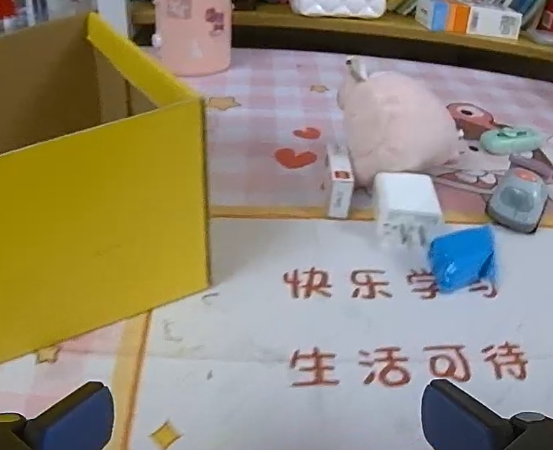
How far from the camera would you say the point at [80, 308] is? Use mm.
261 mm
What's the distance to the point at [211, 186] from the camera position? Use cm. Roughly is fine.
40 cm
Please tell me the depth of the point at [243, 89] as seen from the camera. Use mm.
546 mm
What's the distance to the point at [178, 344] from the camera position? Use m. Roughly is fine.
0.27 m
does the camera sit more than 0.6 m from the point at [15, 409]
no
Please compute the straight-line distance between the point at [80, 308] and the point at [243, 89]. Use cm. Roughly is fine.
35 cm
